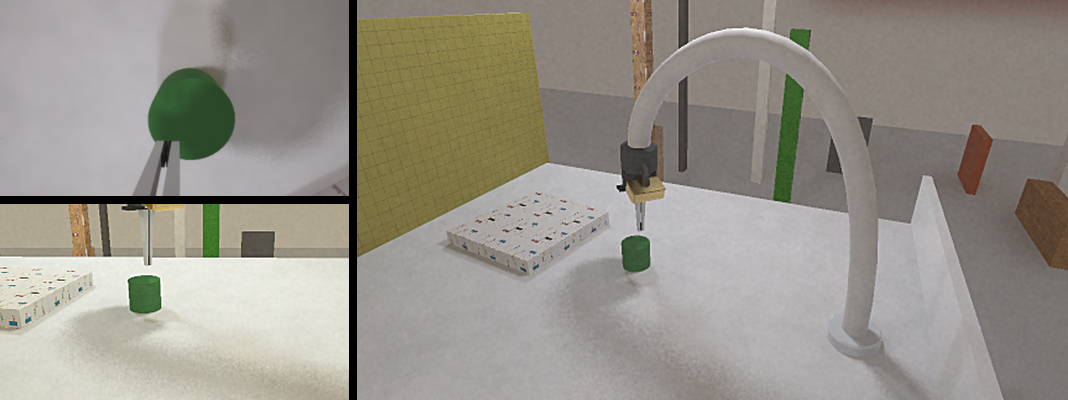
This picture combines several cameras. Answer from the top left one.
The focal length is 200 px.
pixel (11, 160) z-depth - 21.4 centimeters
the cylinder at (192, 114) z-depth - 13.5 centimeters
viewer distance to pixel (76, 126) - 20.1 centimeters
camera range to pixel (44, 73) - 18.9 centimeters
